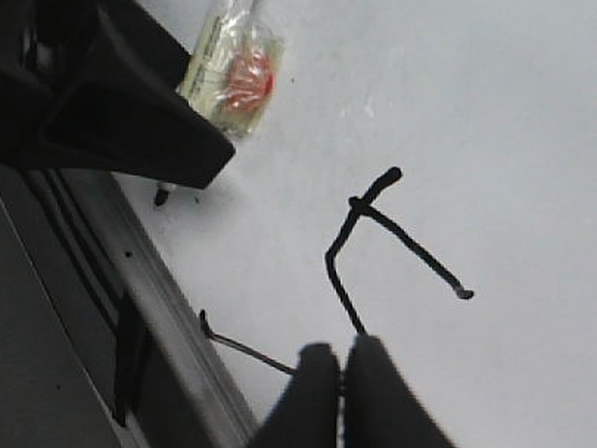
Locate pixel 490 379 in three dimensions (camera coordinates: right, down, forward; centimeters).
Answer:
(6.7, 5.5, 25.2)

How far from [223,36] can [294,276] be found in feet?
0.352

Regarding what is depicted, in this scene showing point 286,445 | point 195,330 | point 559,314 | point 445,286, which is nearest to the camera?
point 286,445

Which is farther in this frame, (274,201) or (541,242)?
(274,201)

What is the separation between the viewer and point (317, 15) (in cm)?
30.5

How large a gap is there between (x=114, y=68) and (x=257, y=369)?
5.32 inches

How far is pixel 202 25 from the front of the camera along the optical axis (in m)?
0.321

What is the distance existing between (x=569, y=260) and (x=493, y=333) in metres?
0.037

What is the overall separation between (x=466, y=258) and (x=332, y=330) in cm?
6.0

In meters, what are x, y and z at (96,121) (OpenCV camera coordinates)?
(-0.063, -0.032, 0.231)

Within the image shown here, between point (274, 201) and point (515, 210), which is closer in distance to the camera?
point (515, 210)

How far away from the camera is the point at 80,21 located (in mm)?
219

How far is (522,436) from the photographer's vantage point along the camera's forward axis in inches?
9.62

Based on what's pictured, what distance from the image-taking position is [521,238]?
0.829ft

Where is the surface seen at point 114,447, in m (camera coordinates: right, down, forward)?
(-0.279, 0.340, 1.145)

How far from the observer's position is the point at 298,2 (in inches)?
12.22

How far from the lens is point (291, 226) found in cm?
29.7

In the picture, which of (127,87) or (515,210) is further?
(515,210)

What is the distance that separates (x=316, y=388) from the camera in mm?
95

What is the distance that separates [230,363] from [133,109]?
11.9 cm

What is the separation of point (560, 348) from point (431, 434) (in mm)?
175

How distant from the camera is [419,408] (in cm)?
9.0

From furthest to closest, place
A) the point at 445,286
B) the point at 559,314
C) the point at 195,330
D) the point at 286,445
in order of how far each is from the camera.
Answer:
the point at 195,330 → the point at 445,286 → the point at 559,314 → the point at 286,445
